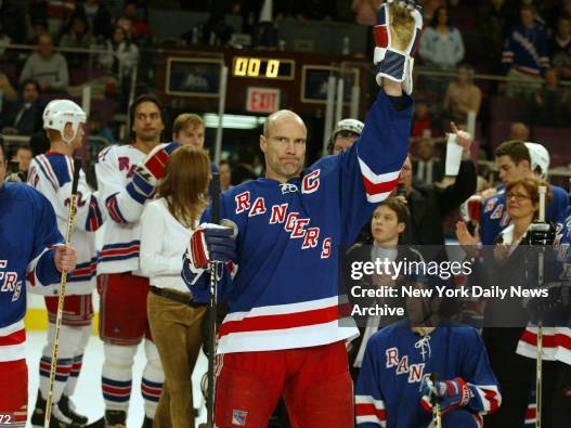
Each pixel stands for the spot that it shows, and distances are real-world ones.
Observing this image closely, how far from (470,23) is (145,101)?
14.1 metres

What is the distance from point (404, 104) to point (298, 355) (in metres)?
0.87

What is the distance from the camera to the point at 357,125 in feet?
33.4

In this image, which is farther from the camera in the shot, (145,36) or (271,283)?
(145,36)

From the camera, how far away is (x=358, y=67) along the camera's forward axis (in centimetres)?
1466

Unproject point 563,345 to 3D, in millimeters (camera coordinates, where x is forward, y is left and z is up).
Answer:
(9292, -1117, -526)

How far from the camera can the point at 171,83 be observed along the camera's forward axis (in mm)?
15750

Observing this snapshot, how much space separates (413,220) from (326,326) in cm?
333

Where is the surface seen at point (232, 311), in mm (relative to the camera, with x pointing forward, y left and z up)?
(7434, 170, -313)

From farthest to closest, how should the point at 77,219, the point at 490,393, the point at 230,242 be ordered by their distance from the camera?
the point at 77,219, the point at 490,393, the point at 230,242

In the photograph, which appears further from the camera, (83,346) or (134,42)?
(134,42)

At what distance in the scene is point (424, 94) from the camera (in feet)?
48.1

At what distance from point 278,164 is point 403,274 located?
2121mm

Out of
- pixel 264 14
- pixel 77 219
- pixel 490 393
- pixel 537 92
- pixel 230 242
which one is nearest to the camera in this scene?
pixel 230 242

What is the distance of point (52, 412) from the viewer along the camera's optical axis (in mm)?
11040

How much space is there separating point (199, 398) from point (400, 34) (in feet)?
18.7

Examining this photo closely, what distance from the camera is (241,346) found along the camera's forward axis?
7255mm

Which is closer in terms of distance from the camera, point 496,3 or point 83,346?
point 83,346

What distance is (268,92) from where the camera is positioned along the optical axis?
17653mm

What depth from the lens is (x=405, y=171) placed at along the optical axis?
10350mm

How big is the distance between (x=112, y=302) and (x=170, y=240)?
2.65ft

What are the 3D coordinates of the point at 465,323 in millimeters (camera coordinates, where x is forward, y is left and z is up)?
(9459, -734, -447)

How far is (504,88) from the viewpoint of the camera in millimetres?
16547
